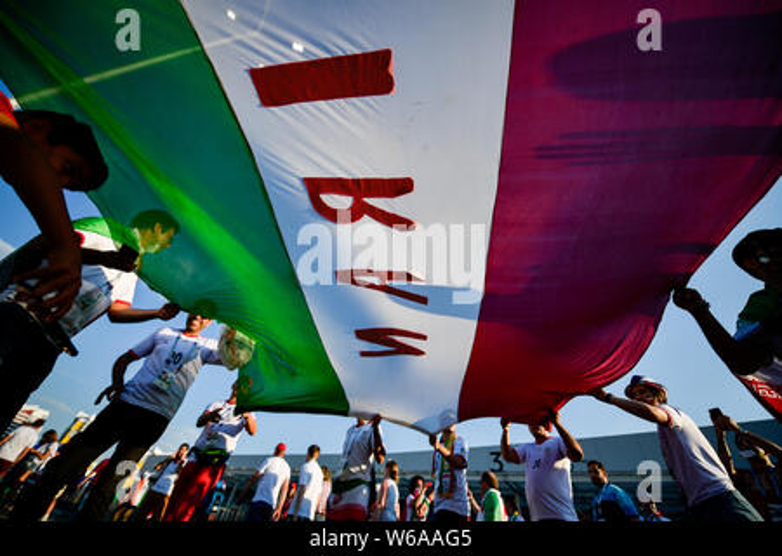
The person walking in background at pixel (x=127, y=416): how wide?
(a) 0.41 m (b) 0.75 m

a

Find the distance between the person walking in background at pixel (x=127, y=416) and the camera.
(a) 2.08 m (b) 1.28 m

a

